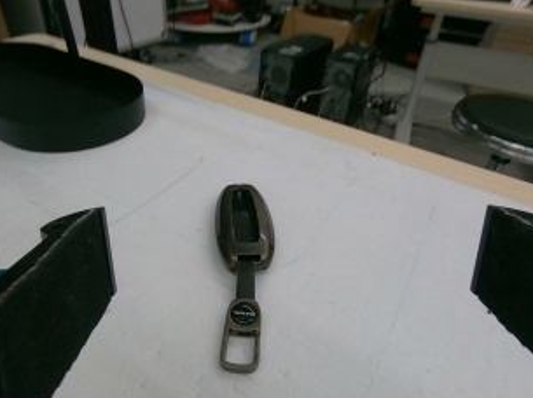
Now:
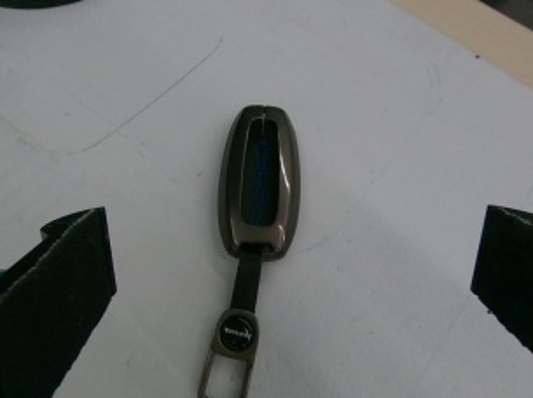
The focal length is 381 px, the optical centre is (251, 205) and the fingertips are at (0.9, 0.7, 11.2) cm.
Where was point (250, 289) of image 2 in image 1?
[249, 283]
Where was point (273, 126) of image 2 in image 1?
[247, 193]
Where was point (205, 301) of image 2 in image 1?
[215, 303]
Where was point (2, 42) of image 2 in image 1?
[46, 171]
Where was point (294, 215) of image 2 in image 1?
[272, 239]
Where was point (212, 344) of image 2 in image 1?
[226, 325]
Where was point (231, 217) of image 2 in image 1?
[227, 243]
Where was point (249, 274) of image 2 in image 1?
[246, 273]
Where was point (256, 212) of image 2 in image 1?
[244, 235]
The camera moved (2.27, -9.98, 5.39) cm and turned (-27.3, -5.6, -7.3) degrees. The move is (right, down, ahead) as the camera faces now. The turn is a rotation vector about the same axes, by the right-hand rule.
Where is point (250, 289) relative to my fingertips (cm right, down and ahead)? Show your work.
Match in image 1: (249, 283)
Lens distortion: small
With the camera's turn undone = (249, 283) rotated by (27.3, 5.6, 7.3) degrees = (289, 100)
Disparity in y = 100 − 289 = -189 px
Pixels from centre = 100 − 205 = -105 px
Depth = (focal length × move down − pixels from centre × move ahead) / disparity = (381 × (-9.98) − (-105) × 5.39) / (-189) = (-3802.38 − (-565.95)) / (-189) = -3236.43 / (-189) = 17.1 cm
Right of the camera = (x − centre x) × depth / focal length = (250 − 251) × 17.1 / 381 = 0.0 cm
Down from the camera = (y − centre y) × depth / focal length = (289 − 205) × 17.1 / 381 = 3.8 cm
From the fingertips = (right, down, depth) − fingertips = (0.0, 3.8, 17.1) − (0.9, 0.7, 11.2) = (-0.9, 3.1, 5.9) cm
Between the fingers? no
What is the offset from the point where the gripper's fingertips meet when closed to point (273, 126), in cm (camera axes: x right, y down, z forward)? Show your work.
Match in image 1: (247, 193)
Lens distortion: small
With the camera's turn undone = (247, 193) rotated by (27.3, 5.6, 7.3) degrees = (302, -5)
Disparity in y = -5 − 126 = -131 px
Pixels from centre = -5 − 205 = -210 px
Depth = (focal length × move down − pixels from centre × move ahead) / disparity = (381 × (-9.98) − (-210) × 5.39) / (-131) = (-3802.38 − (-1131.9)) / (-131) = -2670.48 / (-131) = 20.4 cm
Right of the camera = (x − centre x) × depth / focal length = (273 − 251) × 20.4 / 381 = 1.2 cm
Down from the camera = (y − centre y) × depth / focal length = (126 − 205) × 20.4 / 381 = -4.2 cm
From the fingertips = (right, down, depth) − fingertips = (1.2, -4.2, 20.4) − (0.9, 0.7, 11.2) = (0.3, -4.9, 9.2) cm
Between the fingers? no
